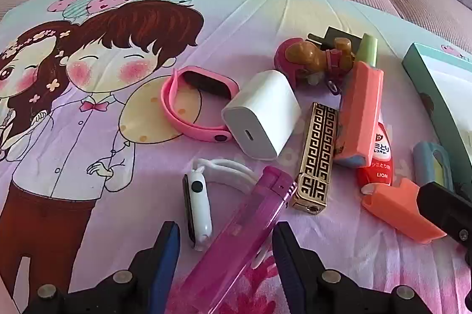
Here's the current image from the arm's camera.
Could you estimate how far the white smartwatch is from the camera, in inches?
About 4.7 inches.
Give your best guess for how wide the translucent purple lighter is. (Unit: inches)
About 0.7 inches.
